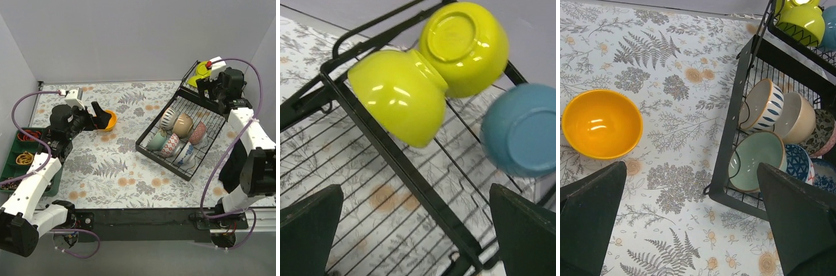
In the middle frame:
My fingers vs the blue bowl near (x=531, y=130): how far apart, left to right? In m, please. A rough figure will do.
I'd say 0.12 m right.
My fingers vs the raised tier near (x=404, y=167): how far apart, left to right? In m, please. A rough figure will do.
I'd say 0.01 m left.
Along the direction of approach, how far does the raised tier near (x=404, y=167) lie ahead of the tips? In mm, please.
78 mm ahead.
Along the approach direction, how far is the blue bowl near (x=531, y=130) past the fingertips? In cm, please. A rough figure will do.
12 cm along the approach axis.
